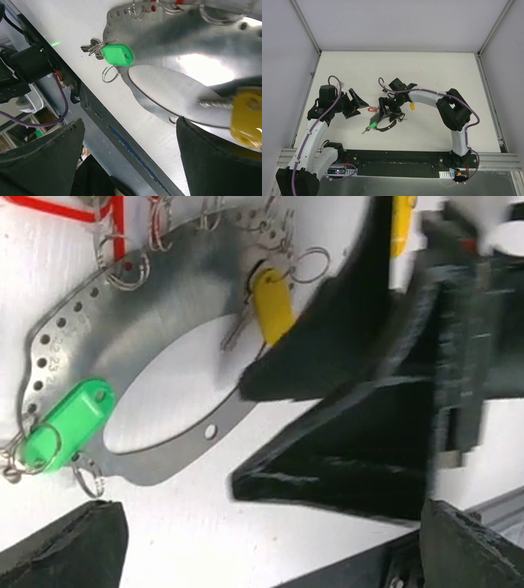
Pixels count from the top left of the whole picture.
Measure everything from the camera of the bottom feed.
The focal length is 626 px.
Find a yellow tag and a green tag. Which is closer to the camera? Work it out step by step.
Yellow tag: pixel (273, 303), depth ≈ 33.8 cm
Green tag: pixel (63, 421), depth ≈ 27.0 cm
Comparison: 27.0 < 33.8
Closer: green tag
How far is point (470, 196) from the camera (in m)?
0.22
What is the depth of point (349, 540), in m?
0.51
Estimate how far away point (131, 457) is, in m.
0.31
